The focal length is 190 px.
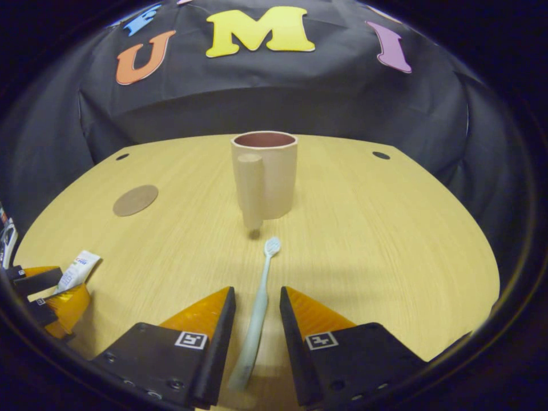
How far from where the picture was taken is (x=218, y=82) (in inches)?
17.04

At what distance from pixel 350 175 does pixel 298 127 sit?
12.30 inches

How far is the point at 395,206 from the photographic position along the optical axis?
0.247m

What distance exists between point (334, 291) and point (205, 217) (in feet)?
0.595

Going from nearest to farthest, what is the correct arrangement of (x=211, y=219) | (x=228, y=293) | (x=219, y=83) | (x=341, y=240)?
1. (x=228, y=293)
2. (x=341, y=240)
3. (x=211, y=219)
4. (x=219, y=83)

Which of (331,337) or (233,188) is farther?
(233,188)

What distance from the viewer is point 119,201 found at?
0.252 m

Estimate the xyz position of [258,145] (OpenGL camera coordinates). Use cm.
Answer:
(-1.9, 8.8, -22.8)

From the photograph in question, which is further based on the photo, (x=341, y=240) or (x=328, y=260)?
(x=341, y=240)

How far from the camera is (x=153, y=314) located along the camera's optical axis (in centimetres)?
11.2

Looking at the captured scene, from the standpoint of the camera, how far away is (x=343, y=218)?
22.7 centimetres

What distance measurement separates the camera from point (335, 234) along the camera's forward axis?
20.4 centimetres

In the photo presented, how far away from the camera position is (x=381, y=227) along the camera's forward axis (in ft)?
0.694

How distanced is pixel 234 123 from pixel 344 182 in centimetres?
42.5

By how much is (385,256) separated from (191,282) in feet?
0.687

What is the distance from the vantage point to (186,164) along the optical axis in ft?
1.192

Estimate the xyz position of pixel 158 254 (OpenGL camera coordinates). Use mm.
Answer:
(-129, -63, -171)

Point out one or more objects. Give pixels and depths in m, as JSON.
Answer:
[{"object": "toothbrush", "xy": [256, 314], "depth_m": 0.123}]
